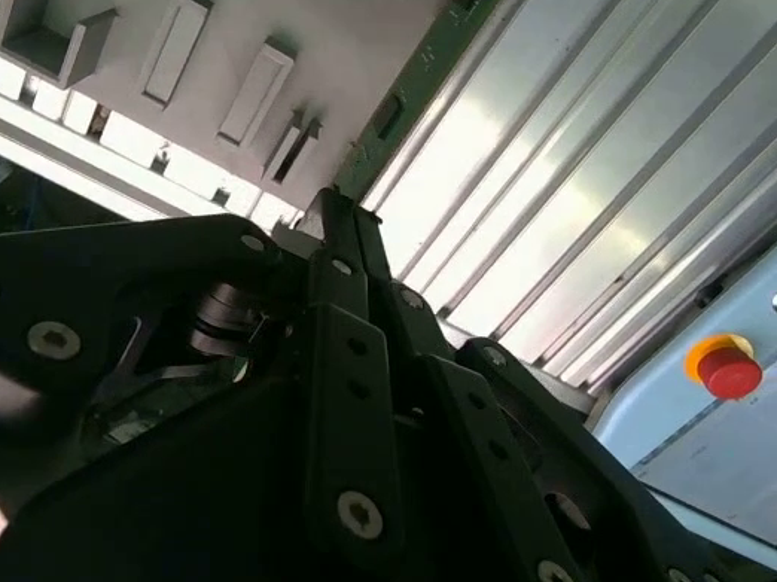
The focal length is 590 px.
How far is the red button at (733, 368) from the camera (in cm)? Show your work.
True span ≈ 2.7 cm
Opposite edges: (710, 392), (746, 356)
Span in pixels = √((746 - 710)² + (392 - 356)²) = 51 px
Distance from the camera = focal length · true span / span in pixels = 590 · 2.7 / 51 = 31.2 cm
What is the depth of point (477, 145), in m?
0.324
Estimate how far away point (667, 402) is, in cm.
36.6
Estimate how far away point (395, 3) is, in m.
0.282
